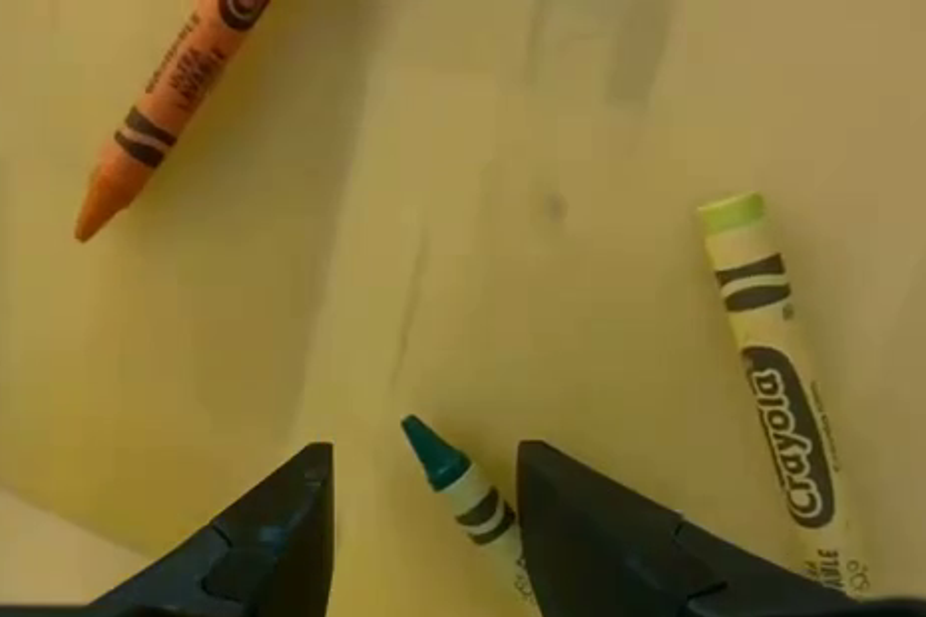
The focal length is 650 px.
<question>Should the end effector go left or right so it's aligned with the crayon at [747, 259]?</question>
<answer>For the crayon at [747, 259], it's right.</answer>
